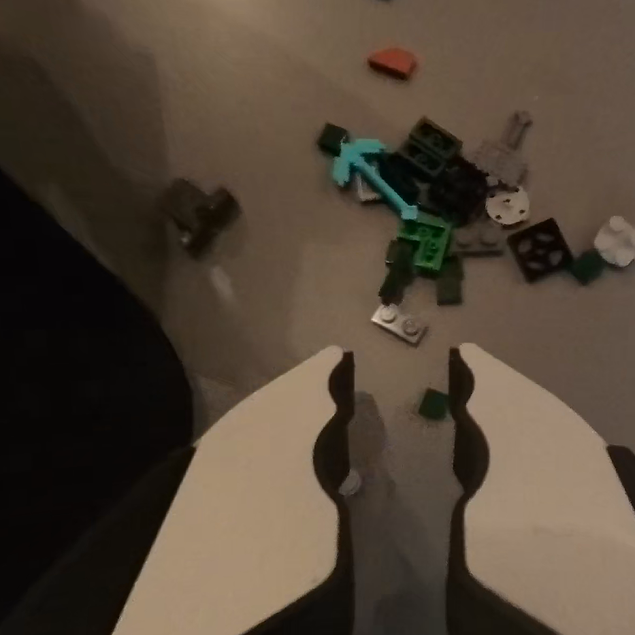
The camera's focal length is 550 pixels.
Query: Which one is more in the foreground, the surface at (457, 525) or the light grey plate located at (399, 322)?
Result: The surface at (457, 525)
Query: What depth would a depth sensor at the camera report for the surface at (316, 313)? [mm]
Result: About 181 mm
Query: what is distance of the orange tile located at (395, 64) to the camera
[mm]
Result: About 195 mm
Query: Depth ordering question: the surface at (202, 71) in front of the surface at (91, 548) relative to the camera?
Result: No
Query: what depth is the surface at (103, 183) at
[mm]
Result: About 207 mm
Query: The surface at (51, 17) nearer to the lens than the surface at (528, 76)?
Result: No
